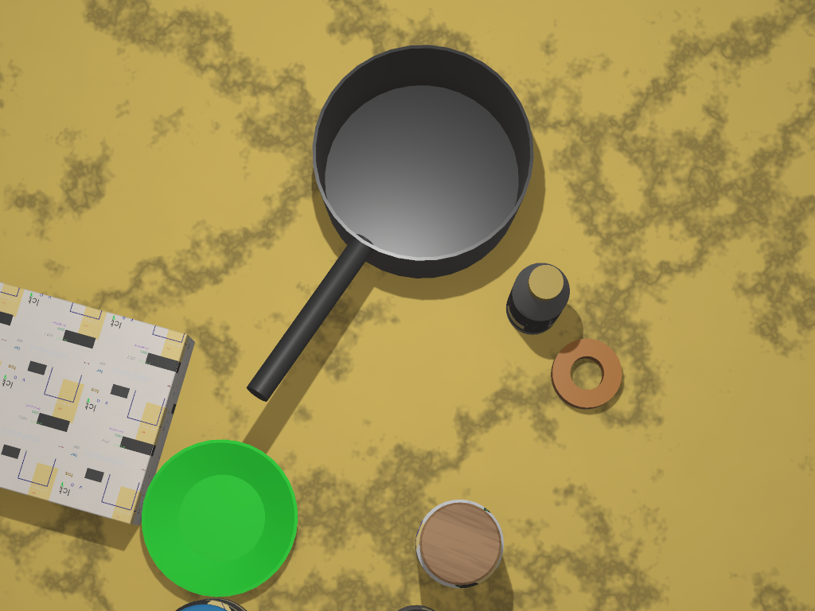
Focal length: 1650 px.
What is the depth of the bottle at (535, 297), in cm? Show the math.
Physical span ≈ 4.8 cm
Opposite edges: (513, 286), (561, 310)
Apparent span = √((561 - 513)² + (310 - 286)²) = 54 px
Distance = focal length · physical span / apparent span = 1650 · 4.8 / 54 = 146.7 cm
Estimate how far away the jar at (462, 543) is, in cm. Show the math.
Physical span ≈ 7.6 cm
Opposite edges: (415, 543), (503, 543)
Apparent span = 503 - 415 = 88 px
Distance = focal length · physical span / apparent span = 1650 · 7.6 / 88 = 142.5 cm
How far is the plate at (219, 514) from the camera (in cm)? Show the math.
Physical span ≈ 14.4 cm
Opposite edges: (219, 440), (219, 596)
Apparent span = 596 - 440 = 156 px
Distance = focal length · physical span / apparent span = 1650 · 14.4 / 156 = 152.3 cm
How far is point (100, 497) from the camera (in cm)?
149.9
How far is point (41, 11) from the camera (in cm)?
162.9
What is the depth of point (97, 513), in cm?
149.7
